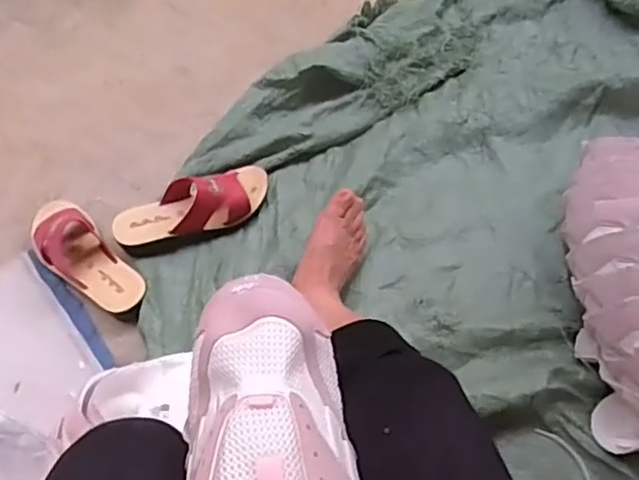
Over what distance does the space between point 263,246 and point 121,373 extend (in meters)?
0.288

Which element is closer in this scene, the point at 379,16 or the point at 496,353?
the point at 496,353

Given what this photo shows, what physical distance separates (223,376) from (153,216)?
528 mm

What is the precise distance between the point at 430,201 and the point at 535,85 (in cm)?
27.8

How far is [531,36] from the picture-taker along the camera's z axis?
1.072 metres

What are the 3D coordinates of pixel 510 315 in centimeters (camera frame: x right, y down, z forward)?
(25.3, 9.9, 81.7)

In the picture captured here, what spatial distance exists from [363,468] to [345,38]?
788mm

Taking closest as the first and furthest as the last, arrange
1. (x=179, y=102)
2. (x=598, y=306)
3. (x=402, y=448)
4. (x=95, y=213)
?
(x=402, y=448) → (x=598, y=306) → (x=95, y=213) → (x=179, y=102)

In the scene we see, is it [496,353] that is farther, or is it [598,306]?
[496,353]

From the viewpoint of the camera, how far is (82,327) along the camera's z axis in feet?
2.771

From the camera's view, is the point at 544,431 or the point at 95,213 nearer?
the point at 544,431

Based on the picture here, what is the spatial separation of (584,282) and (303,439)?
0.499 m

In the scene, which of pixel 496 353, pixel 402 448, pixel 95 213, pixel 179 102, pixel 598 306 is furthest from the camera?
pixel 179 102

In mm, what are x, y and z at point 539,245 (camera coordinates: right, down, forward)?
(312, 7, 873)

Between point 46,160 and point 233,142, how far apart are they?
0.294 metres

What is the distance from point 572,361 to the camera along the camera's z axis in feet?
2.568

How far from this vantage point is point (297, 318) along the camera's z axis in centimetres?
44.5

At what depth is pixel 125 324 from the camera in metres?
0.859

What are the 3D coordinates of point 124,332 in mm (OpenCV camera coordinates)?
(-262, 125, 851)

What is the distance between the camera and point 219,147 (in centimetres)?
94.8

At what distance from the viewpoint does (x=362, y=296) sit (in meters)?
0.841

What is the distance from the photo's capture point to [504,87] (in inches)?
39.17

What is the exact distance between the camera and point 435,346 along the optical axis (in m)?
0.789
